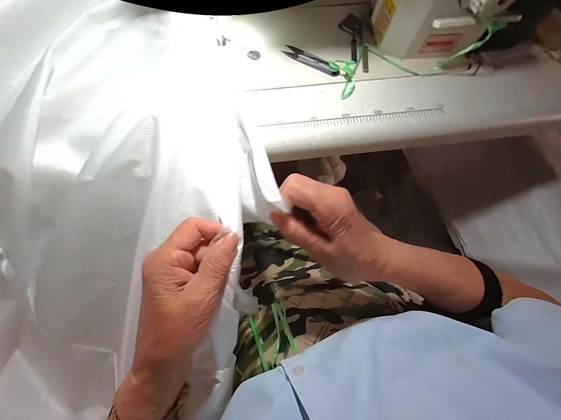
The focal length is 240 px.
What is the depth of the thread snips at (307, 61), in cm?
38.0
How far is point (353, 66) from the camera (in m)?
0.329
